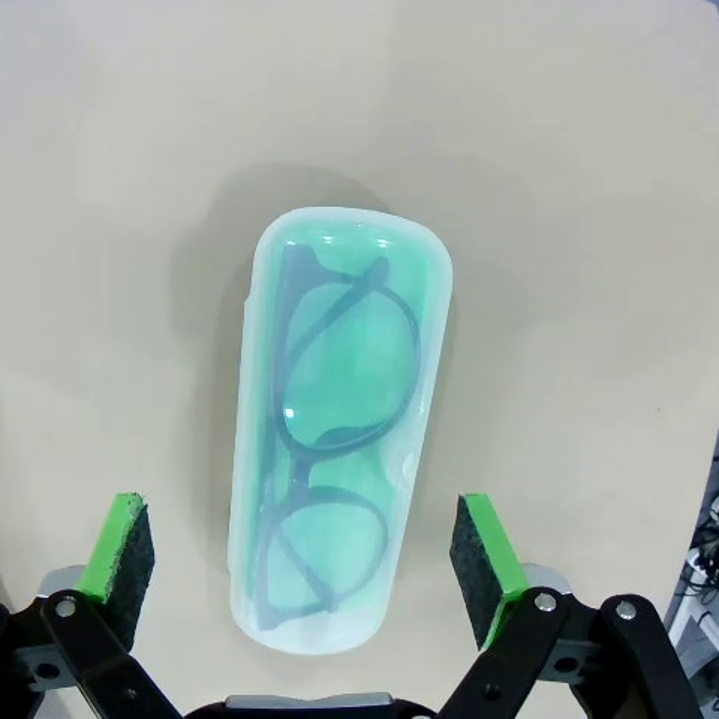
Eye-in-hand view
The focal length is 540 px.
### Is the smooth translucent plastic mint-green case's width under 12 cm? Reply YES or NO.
YES

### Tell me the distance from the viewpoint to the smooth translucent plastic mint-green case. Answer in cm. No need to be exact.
The camera is 16 cm from the smooth translucent plastic mint-green case.

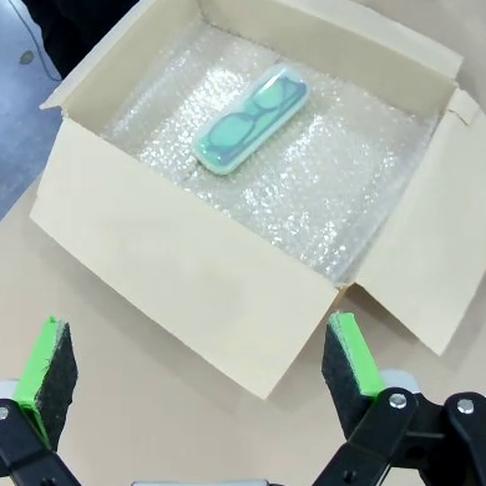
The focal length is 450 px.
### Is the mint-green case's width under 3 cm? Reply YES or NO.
NO

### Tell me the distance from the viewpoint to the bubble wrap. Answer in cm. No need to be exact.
The camera is 49 cm from the bubble wrap.

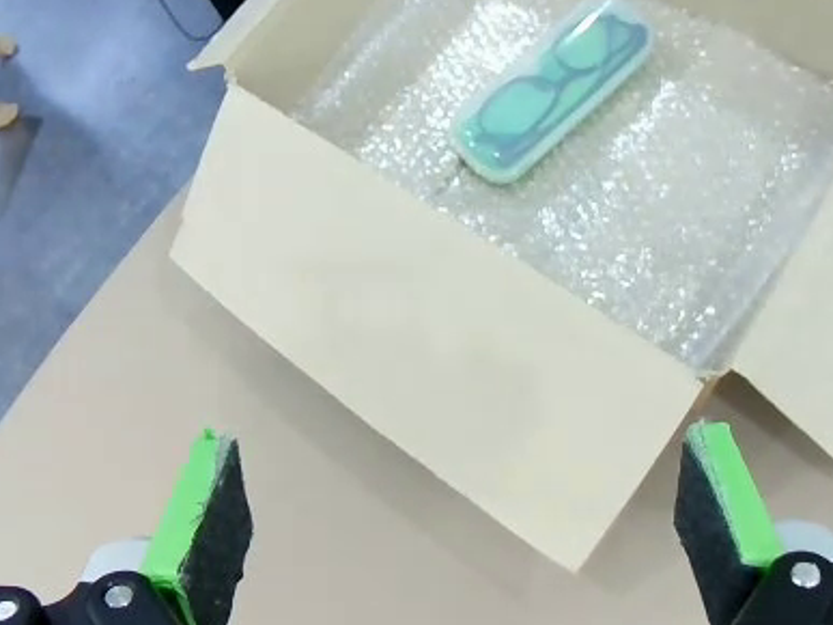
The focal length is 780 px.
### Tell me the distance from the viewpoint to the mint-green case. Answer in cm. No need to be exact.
The camera is 52 cm from the mint-green case.

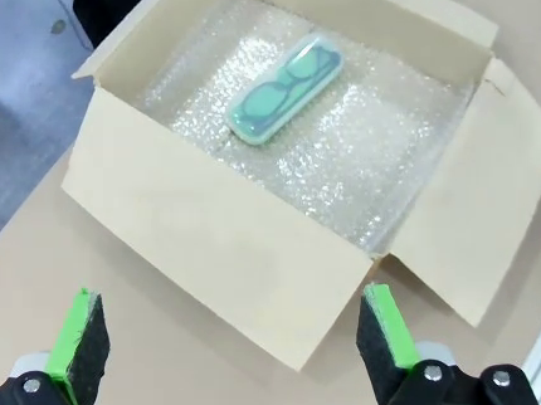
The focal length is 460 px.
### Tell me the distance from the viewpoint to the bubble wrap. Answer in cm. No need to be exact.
The camera is 49 cm from the bubble wrap.

